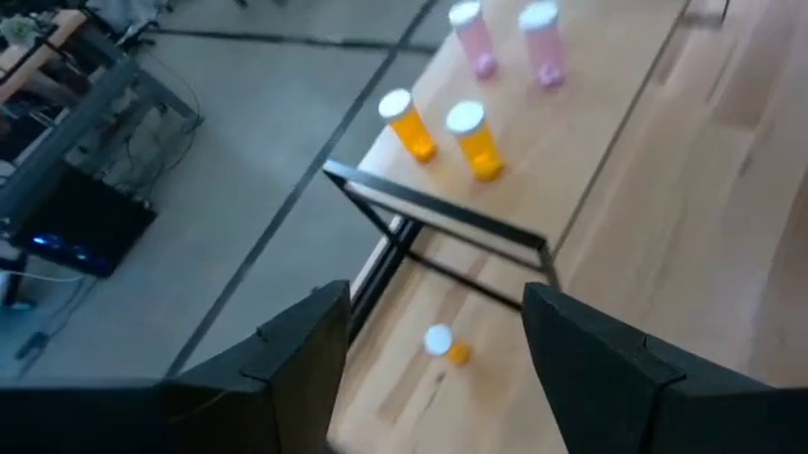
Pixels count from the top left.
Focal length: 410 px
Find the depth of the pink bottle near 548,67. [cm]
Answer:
Looks like 31.9 cm.
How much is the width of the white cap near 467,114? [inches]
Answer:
Around 1.0 in, I'd say.
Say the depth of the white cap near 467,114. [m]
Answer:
The depth is 0.276 m.
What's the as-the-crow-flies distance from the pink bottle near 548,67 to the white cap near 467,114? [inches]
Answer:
My estimate is 3.8 in.
